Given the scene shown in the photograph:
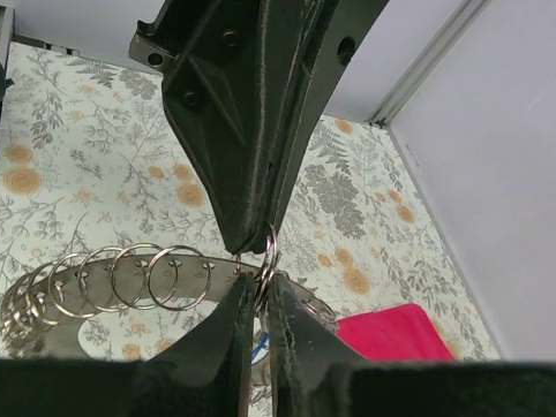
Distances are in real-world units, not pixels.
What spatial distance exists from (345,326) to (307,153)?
1.075 ft

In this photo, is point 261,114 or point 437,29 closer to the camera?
point 261,114

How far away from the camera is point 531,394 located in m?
0.032

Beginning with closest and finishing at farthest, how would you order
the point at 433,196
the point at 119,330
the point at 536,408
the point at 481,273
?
the point at 536,408 → the point at 119,330 → the point at 481,273 → the point at 433,196

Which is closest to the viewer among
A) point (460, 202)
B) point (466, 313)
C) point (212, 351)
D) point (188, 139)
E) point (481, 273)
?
point (212, 351)

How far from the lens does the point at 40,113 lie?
571 mm

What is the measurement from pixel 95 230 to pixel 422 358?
446 mm

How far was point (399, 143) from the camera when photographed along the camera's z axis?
0.969 meters

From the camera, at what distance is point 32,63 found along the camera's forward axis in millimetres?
617

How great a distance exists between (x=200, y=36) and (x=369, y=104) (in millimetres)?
873

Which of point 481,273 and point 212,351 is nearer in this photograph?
point 212,351

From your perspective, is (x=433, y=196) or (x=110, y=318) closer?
(x=110, y=318)

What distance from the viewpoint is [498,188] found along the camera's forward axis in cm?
76.9

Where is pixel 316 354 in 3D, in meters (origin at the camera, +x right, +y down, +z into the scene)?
(0.007, 0.027, 0.082)

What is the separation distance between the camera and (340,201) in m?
0.748

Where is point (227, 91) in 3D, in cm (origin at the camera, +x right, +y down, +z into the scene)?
(-1.9, -4.4, 17.2)

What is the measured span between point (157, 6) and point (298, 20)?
647 mm

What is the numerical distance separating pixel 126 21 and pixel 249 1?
64.4 centimetres

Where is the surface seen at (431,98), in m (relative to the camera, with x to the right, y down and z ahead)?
(0.307, -0.219, 0.916)

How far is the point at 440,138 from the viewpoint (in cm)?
88.8

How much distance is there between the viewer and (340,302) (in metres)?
0.612

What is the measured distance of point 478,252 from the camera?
787 mm

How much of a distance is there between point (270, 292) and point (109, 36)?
0.733 m
